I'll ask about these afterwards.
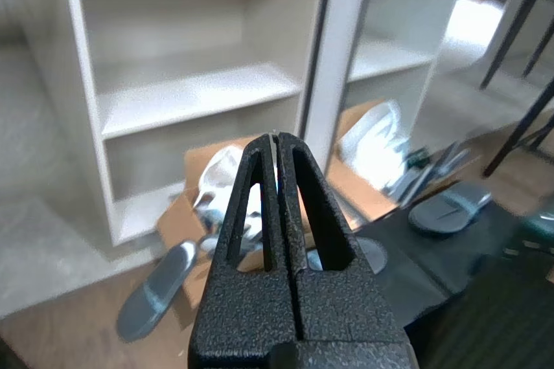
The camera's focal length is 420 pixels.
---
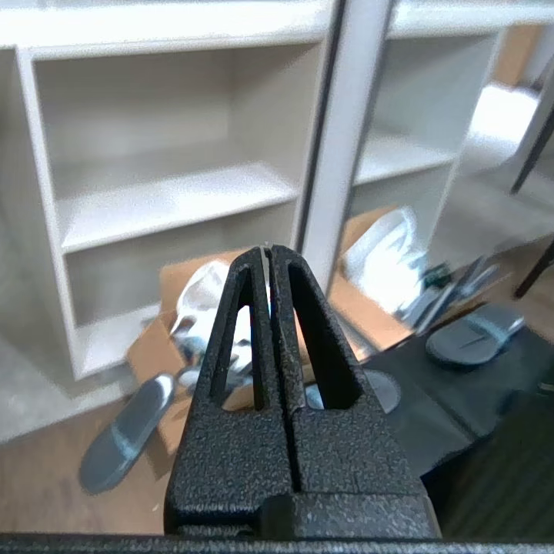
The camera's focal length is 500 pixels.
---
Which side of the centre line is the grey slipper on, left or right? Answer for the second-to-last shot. left
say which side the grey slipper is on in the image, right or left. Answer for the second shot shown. left
